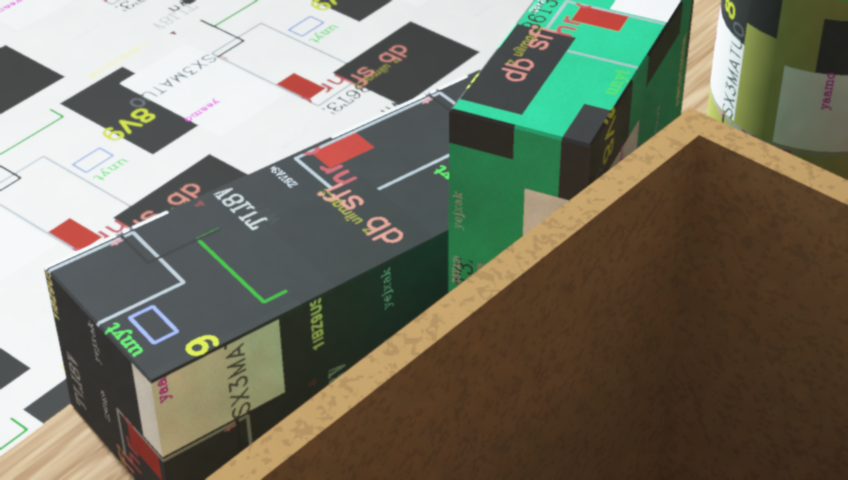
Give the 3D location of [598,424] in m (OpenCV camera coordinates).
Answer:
(0.050, 0.053, 0.483)

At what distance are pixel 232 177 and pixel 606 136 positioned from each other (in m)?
1.558

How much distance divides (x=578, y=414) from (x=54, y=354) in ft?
4.464

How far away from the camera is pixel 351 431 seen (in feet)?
1.238

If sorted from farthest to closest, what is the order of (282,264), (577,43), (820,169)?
(282,264)
(577,43)
(820,169)

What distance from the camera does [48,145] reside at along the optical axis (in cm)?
203.9

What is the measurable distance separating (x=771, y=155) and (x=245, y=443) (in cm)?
21.8

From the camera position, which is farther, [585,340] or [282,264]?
[282,264]

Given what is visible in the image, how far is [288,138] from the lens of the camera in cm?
204.7

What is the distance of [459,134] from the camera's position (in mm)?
461

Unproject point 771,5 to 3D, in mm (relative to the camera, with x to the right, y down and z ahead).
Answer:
(117, -79, 561)

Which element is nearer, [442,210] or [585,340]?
[585,340]

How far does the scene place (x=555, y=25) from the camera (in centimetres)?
48.8

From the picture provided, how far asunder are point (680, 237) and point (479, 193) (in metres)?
0.058

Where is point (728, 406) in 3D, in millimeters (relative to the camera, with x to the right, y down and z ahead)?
(91, 50, 497)

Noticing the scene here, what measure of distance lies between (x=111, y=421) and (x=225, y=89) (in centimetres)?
157.9

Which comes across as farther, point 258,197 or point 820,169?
point 258,197

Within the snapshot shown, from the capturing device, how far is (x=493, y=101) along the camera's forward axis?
45.9 centimetres

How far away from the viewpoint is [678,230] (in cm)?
46.7

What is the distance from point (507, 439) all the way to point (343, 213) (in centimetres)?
16.6

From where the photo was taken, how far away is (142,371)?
0.528 meters

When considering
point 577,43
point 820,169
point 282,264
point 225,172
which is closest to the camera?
point 820,169

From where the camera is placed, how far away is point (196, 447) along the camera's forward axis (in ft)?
1.818
